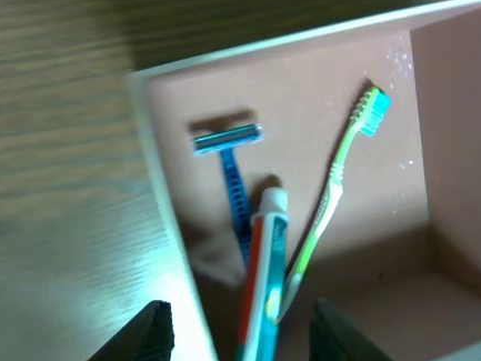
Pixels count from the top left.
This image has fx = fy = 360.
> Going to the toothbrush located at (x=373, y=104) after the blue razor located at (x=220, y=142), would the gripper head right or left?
right
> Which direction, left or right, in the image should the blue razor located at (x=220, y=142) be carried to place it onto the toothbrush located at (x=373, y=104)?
right
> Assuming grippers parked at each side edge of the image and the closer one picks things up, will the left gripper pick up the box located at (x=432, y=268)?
no
